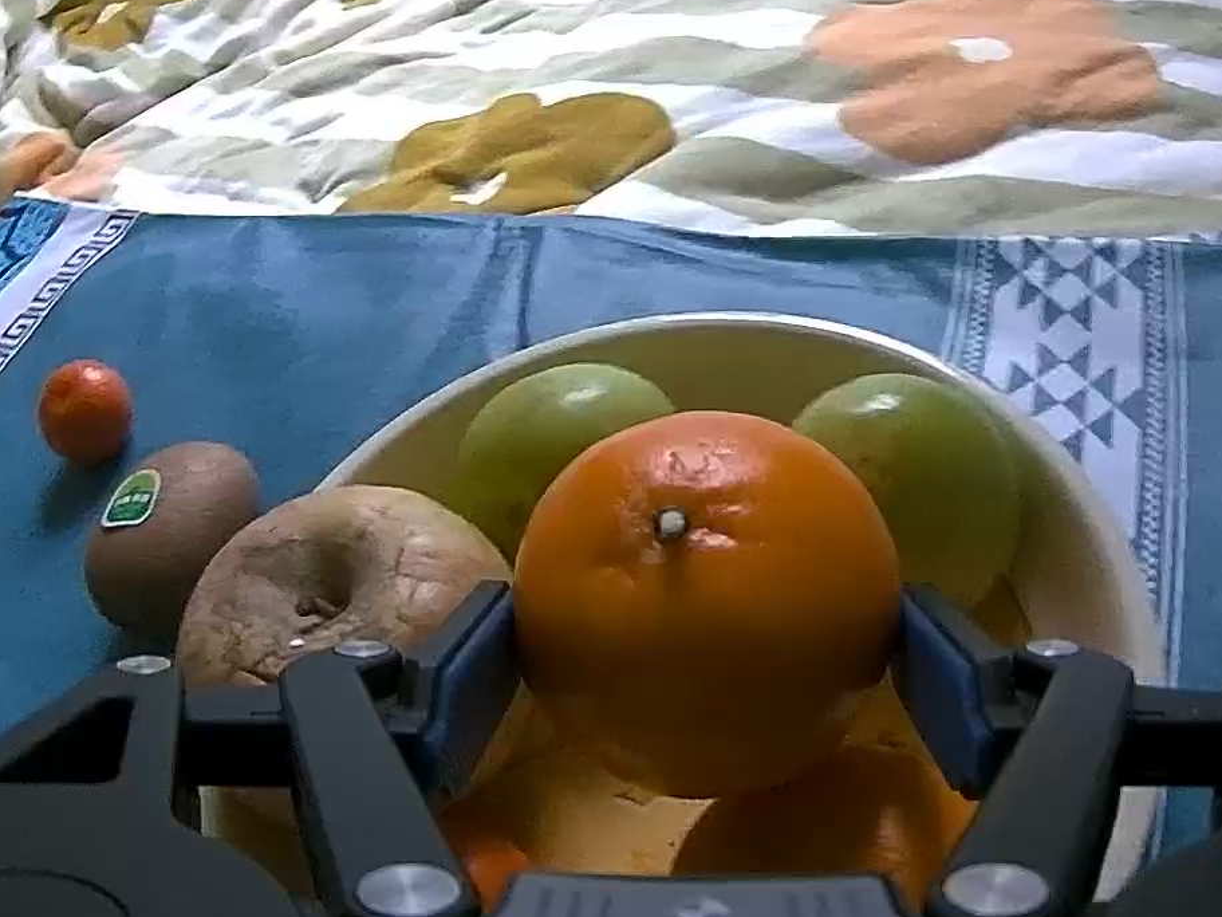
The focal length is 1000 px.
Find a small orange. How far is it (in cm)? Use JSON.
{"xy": [702, 578], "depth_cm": 11.7}
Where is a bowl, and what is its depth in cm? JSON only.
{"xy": [1075, 583], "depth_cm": 19.2}
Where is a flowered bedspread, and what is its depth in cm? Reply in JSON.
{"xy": [1001, 39], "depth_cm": 75.4}
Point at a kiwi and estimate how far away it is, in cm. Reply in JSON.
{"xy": [174, 511], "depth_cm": 24.3}
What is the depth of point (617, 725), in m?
0.12
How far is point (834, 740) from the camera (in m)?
0.12
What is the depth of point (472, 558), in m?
0.18
